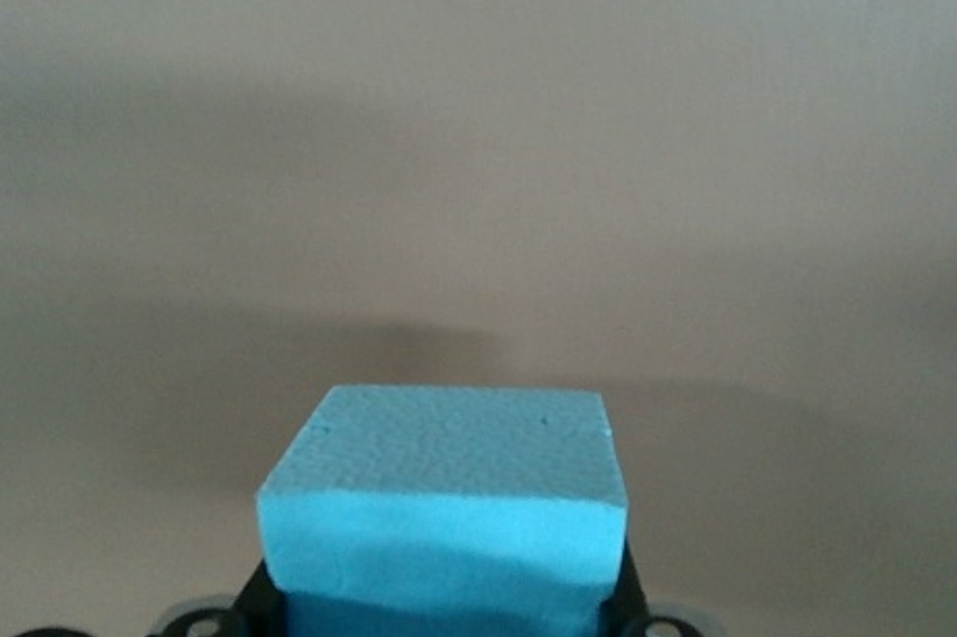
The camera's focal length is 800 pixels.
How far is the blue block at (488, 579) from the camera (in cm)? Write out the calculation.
True span ~ 5.4 cm
Endpoints: (273, 579), (614, 579)
Span in the image = 614 - 273 = 341 px
Distance from the camera = focal length * true span / span in the image = 800 * 5.4 / 341 = 12.7 cm
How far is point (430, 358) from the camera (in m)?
0.244
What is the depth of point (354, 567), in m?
0.121
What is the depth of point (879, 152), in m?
0.219
